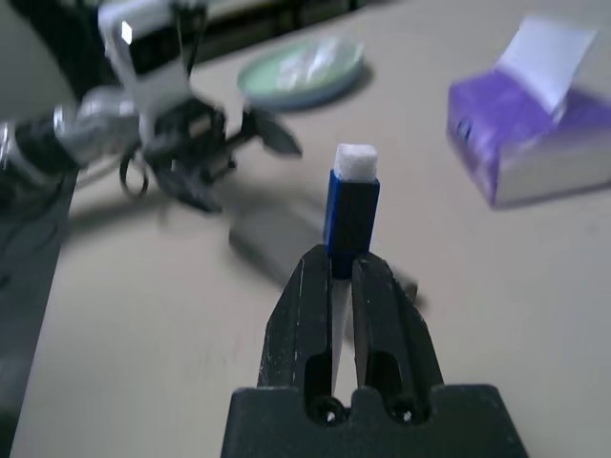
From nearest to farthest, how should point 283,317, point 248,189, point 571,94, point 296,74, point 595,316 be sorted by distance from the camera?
point 283,317, point 595,316, point 571,94, point 248,189, point 296,74

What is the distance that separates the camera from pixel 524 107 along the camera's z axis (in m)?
0.309

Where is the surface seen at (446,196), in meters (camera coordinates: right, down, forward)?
(0.130, -0.028, 0.340)

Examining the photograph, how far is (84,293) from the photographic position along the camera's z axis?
1.077 ft

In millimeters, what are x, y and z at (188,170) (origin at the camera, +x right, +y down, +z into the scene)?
(-87, -44, 291)

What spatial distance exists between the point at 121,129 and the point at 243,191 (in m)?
0.129

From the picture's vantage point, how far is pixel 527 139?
291 mm

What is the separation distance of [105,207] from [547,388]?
0.427m

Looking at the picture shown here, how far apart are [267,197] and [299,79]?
22.8 cm

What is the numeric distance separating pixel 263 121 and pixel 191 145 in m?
0.059

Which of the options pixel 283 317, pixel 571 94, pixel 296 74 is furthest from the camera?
pixel 296 74

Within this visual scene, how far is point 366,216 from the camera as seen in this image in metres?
0.112

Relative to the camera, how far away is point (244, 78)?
0.565m

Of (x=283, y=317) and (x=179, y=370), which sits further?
(x=179, y=370)

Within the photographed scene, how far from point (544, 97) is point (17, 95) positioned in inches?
59.49

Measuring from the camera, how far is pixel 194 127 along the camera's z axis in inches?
11.63

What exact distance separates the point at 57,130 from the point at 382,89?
1.243ft

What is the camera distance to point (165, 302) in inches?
12.08

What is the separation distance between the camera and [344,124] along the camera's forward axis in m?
0.456

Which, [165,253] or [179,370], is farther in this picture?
[165,253]

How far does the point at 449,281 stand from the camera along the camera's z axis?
0.910 feet

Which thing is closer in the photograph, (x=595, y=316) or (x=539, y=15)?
(x=595, y=316)

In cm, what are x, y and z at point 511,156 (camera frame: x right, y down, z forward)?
(16.6, -5.5, 29.8)
